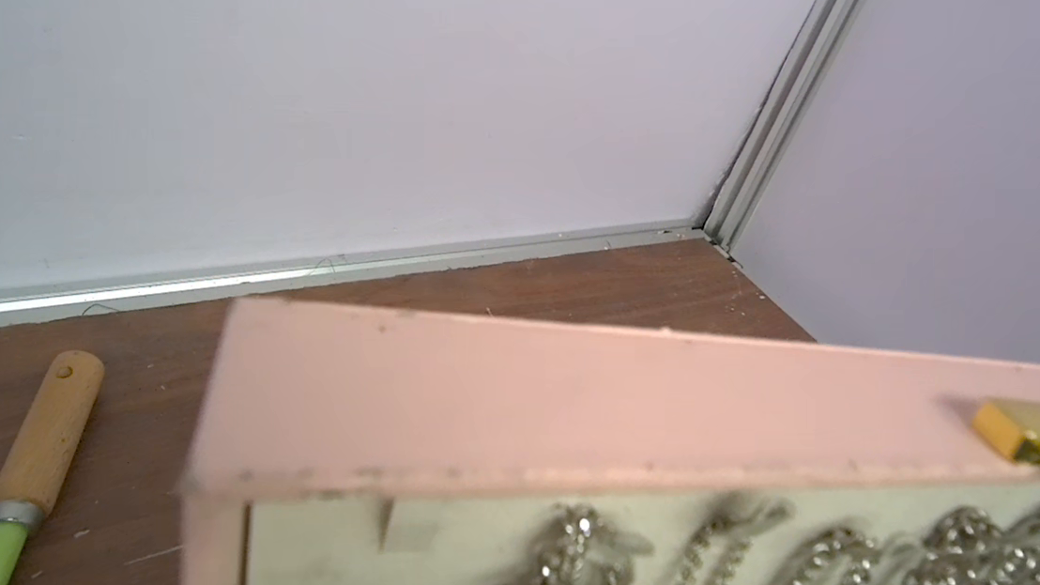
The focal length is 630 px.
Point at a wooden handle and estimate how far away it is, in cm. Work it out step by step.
Pixel: (40, 455)
Opposite edges: (21, 500), (79, 351)
Apparent size = √((79 - 21)² + (500 - 351)²) = 160 px
True size ≈ 7.9 cm
Depth = focal length · true size / apparent size = 630 · 7.9 / 160 = 31.1 cm
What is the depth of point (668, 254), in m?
0.618
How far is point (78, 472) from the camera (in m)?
0.301
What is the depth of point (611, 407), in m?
0.079
